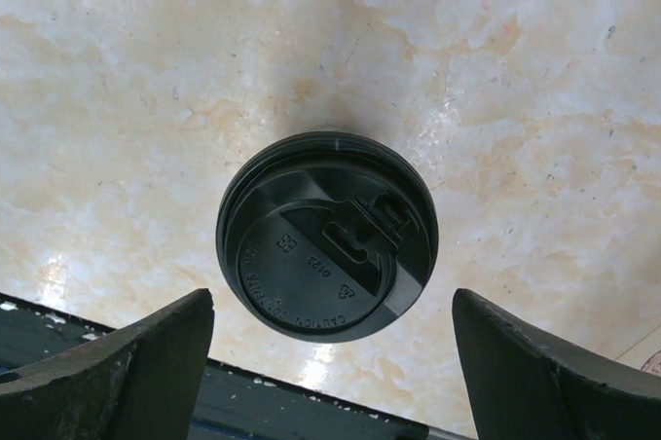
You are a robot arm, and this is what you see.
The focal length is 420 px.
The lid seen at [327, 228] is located 1 inch from the end effector's fingertips.
